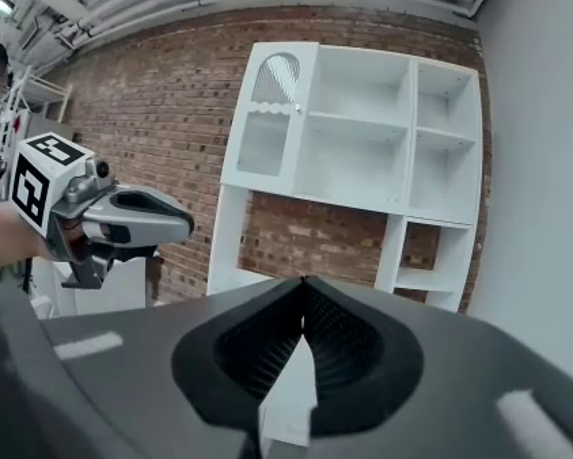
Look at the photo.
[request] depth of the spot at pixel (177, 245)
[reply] Somewhere near 1302 mm.
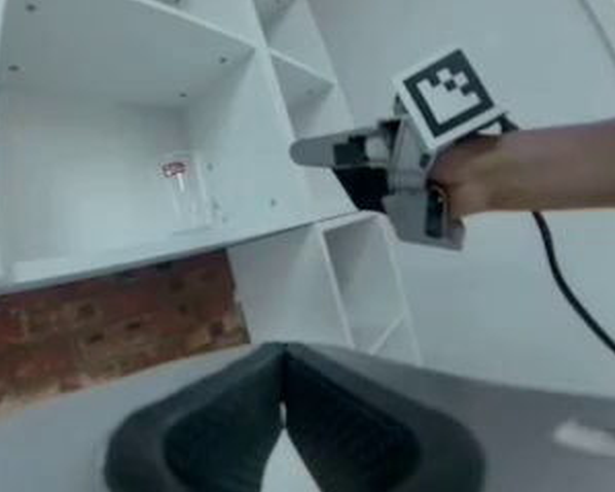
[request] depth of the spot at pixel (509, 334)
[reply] Somewhere near 881 mm.
